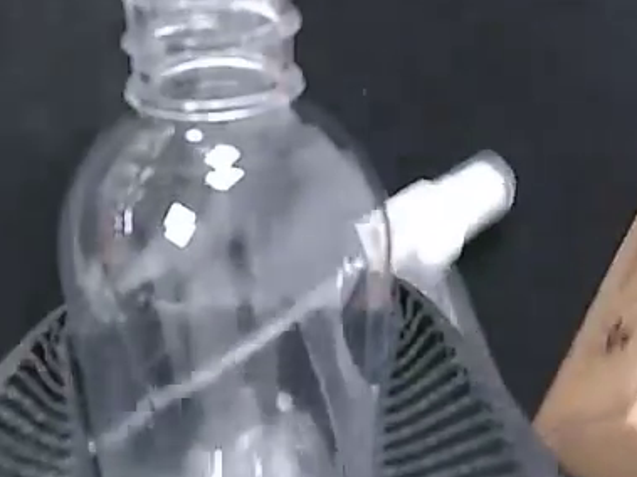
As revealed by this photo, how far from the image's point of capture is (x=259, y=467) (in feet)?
0.426

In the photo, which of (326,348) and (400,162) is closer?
(326,348)

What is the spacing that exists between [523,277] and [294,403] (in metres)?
0.115

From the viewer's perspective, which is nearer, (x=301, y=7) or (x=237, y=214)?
(x=237, y=214)

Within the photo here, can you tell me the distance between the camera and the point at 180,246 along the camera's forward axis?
0.124m

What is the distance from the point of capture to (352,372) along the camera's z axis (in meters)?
0.132

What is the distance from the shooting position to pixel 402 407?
126mm

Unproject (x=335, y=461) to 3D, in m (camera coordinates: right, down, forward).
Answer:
(0.003, 0.038, 0.133)

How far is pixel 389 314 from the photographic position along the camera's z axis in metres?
0.137

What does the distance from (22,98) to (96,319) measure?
118 millimetres

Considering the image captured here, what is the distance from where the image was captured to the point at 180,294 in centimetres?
12.4

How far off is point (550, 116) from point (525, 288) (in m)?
0.057

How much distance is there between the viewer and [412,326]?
0.141 meters

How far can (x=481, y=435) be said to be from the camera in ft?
0.382

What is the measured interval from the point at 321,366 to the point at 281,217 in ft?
0.086

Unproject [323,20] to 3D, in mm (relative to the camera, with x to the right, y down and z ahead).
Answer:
(2, -69, 241)

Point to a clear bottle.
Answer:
(214, 212)
